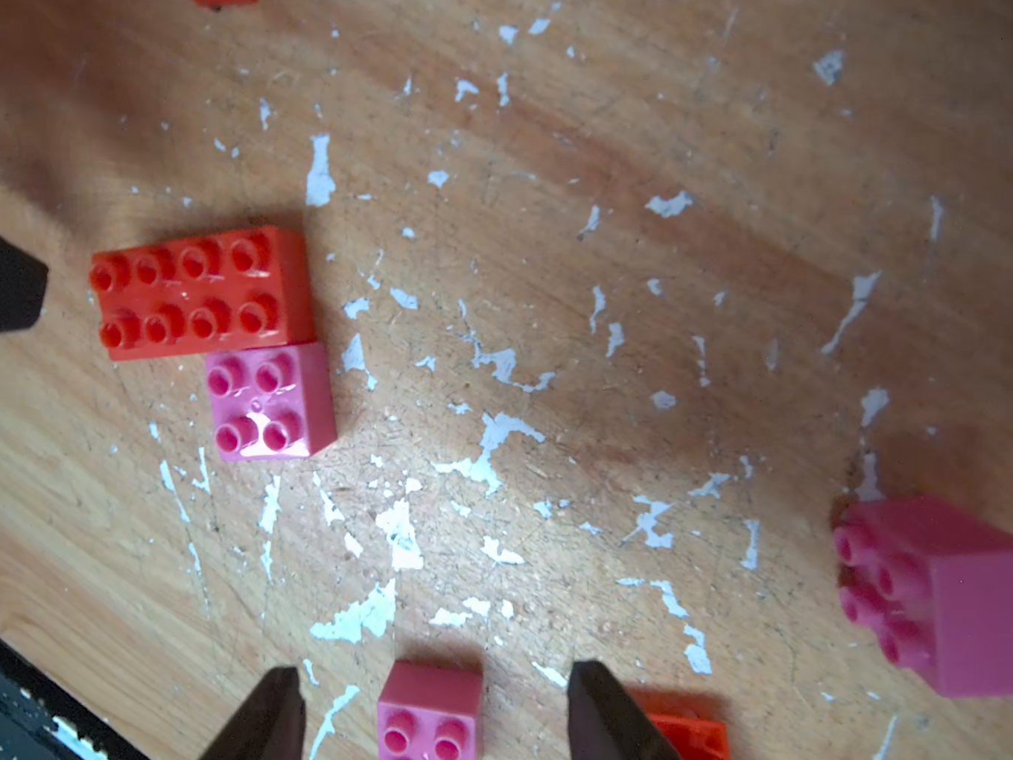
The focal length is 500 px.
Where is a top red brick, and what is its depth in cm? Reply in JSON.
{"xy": [199, 294], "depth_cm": 15.1}
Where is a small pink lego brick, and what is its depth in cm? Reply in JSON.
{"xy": [949, 580], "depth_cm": 10.8}
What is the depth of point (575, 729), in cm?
9.4
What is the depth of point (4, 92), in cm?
17.7
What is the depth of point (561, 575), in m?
0.161
